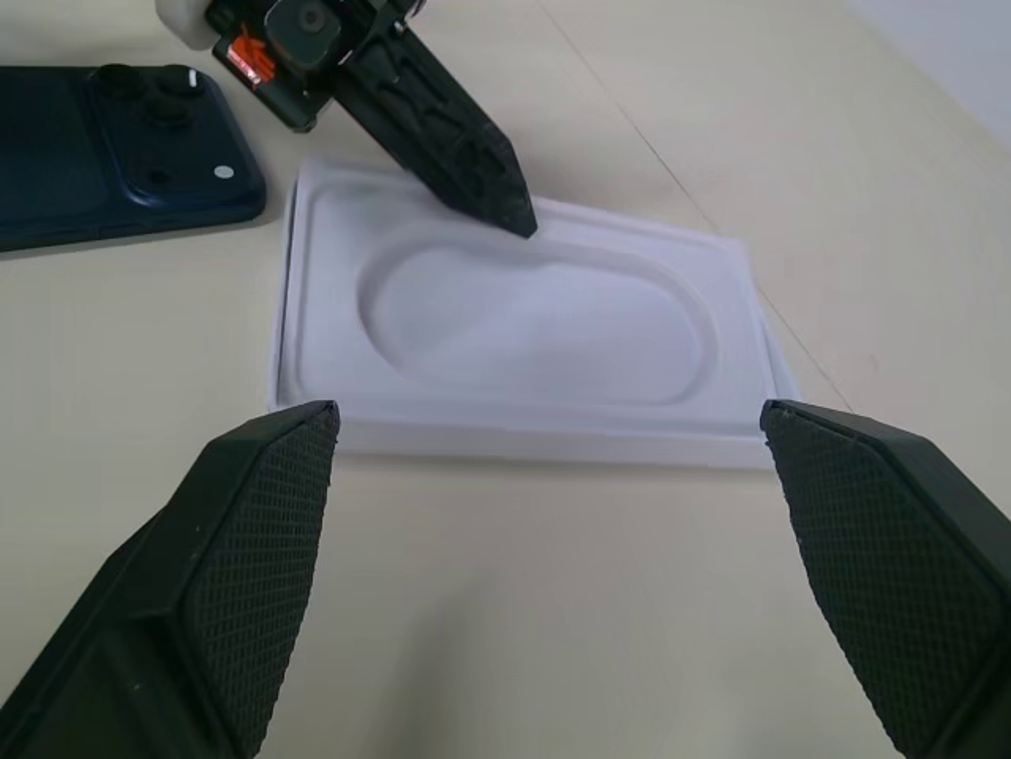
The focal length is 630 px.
<question>Compute the depth of the white insert at (661, 367) in camera coordinates. Measure in inches. Reply in plain English.</question>
<answer>That's 8.4 in.</answer>
<question>Please, the length of the white insert at (661, 367) (inches)? Reply in plain English.</question>
<answer>That's around 7.0 in.</answer>
